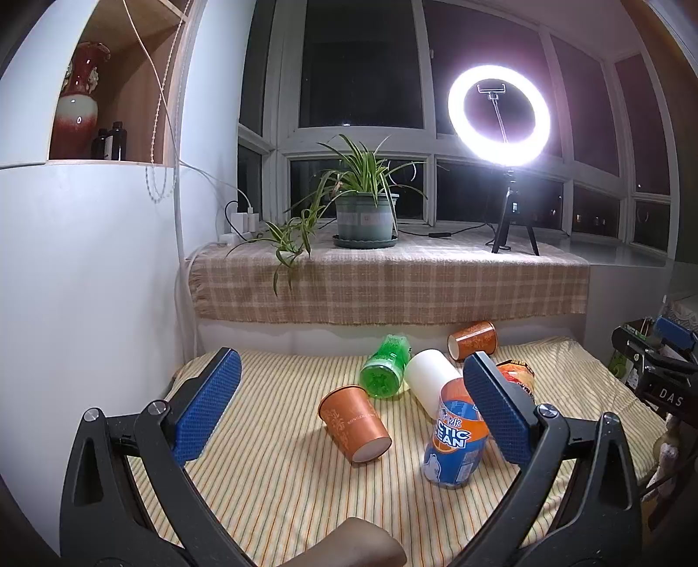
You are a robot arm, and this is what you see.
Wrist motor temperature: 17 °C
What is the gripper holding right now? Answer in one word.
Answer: Nothing
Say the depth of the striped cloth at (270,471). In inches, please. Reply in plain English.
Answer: Roughly 9.8 inches.
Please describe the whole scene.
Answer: An open black gripper with blue pads reaches over a striped cloth where cups and containers are scattered. Behind them, a potted plant and a lit ring light stand on a ledge covered with a checked cloth. The windows beyond are dark, and a vase sits on a shelf at the upper left.
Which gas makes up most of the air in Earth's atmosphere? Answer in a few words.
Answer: Nitrogen
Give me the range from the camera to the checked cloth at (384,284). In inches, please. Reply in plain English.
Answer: It's roughly 19.4 inches from the lens.
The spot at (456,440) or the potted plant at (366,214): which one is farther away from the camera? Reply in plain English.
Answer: The potted plant is further.
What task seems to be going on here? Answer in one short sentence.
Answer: The gripper seems to be about to pick up one of the items scattered on the striped cloth.
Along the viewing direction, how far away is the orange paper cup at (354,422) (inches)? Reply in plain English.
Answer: Approximately 10.8 inches.
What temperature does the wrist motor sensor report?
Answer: 17 °C
